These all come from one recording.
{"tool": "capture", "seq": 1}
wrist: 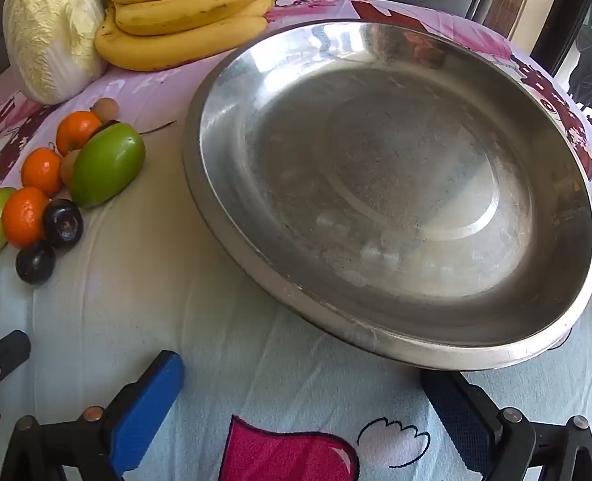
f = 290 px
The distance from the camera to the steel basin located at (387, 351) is 73 mm.
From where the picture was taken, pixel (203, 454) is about 80 mm away.
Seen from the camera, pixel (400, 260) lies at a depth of 118 mm.
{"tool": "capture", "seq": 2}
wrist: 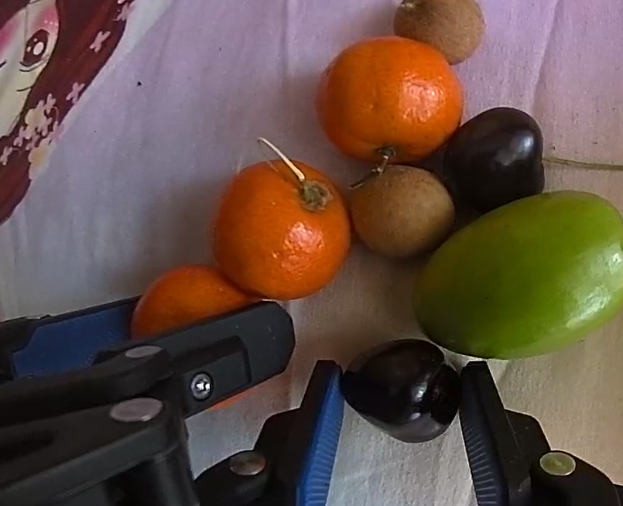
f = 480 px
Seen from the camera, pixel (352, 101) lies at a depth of 106 mm.
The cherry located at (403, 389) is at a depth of 105 mm.
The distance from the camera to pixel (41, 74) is 190 mm.
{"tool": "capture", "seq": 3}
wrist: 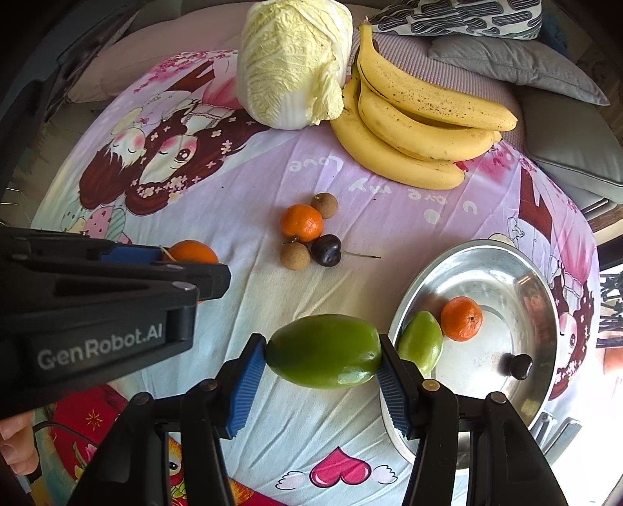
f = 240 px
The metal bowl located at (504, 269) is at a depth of 196 mm.
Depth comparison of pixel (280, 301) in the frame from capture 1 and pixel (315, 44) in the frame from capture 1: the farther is pixel (315, 44) in the frame from capture 1.
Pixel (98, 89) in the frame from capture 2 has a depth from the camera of 173 mm.
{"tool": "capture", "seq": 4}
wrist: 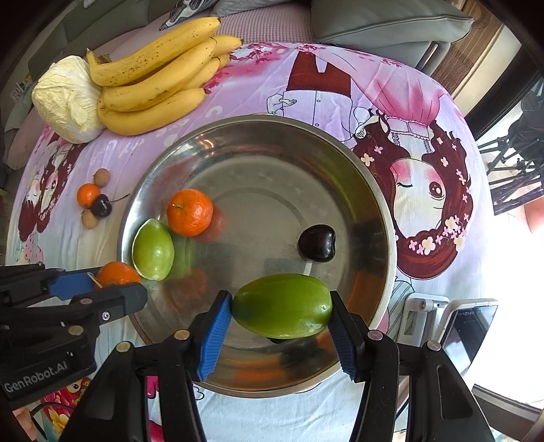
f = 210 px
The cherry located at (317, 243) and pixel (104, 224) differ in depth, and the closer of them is the cherry located at (317, 243).
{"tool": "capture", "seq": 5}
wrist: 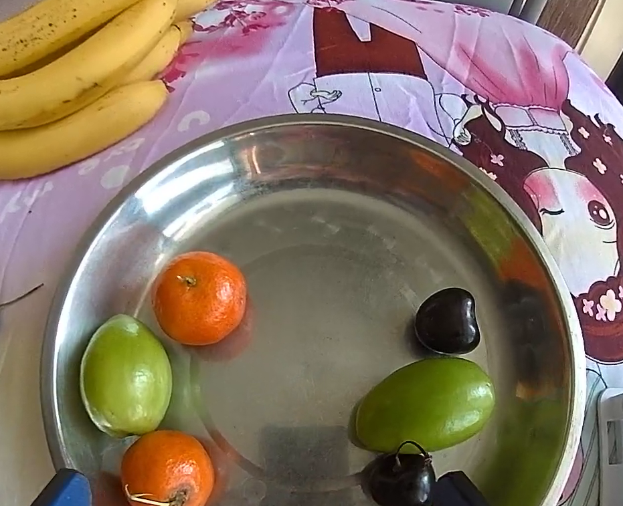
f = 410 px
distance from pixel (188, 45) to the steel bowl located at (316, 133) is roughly 181 mm
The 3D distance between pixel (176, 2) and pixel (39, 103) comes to 112 mm.
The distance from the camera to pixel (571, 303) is 159 mm.
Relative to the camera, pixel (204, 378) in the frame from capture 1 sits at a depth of 95 mm.
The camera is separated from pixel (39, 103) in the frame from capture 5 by 199 mm.
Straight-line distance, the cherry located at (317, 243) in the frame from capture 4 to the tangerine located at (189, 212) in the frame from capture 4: 100 mm.
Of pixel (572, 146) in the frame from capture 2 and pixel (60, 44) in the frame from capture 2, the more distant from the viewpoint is pixel (60, 44) in the frame from capture 2.
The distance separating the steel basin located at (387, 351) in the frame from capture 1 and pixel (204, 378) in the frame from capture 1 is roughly 68 mm.
